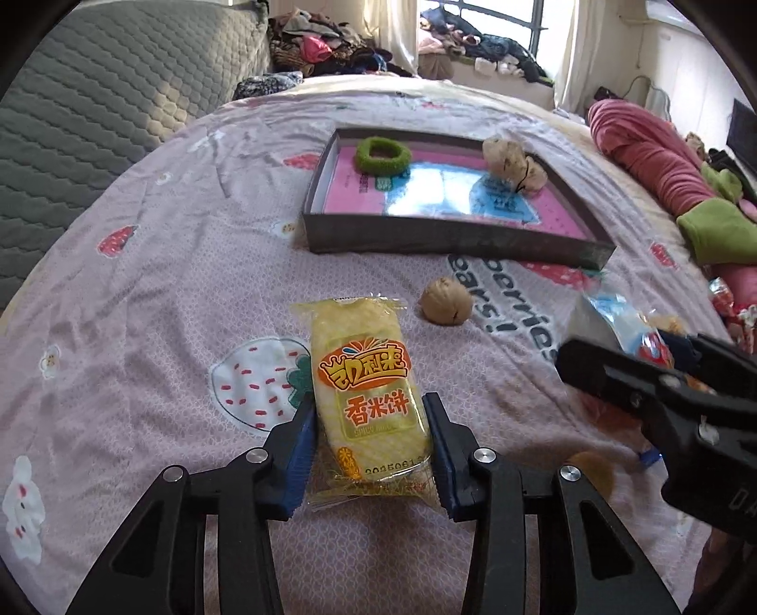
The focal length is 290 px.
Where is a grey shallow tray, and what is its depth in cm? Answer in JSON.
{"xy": [449, 237], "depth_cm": 22.1}
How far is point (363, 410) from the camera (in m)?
0.104
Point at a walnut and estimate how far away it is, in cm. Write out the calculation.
Location: (445, 300)
Edges: (422, 292), (471, 312)
Span in pixels = √((471 - 422)² + (312 - 292)²) = 53 px
Actual span ≈ 3.4 cm
Depth = focal length · actual span / span in pixels = 290 · 3.4 / 53 = 18.6 cm
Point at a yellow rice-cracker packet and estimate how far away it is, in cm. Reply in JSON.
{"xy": [366, 388], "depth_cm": 10.8}
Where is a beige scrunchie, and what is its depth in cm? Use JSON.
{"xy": [513, 158], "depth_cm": 27.4}
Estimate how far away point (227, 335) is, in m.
0.166
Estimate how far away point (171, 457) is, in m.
0.114
